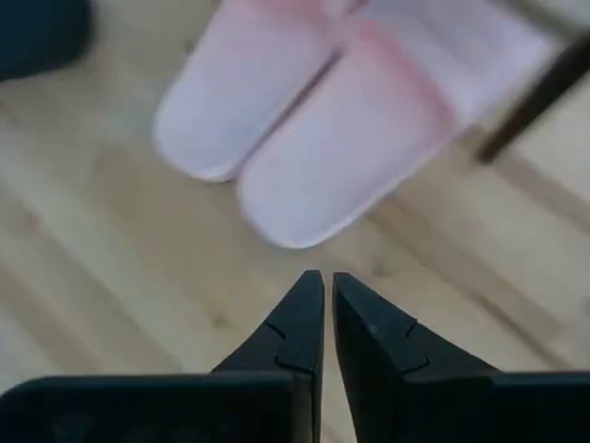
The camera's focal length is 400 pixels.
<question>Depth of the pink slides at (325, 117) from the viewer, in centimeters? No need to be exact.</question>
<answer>26 cm</answer>
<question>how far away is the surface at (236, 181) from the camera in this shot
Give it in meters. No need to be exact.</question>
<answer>0.30 m</answer>
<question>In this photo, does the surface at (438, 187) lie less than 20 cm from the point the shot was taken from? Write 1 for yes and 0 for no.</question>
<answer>0</answer>
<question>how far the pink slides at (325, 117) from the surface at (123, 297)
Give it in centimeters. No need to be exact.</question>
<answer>20 cm</answer>
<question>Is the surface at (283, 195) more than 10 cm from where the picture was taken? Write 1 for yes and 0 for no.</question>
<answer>1</answer>
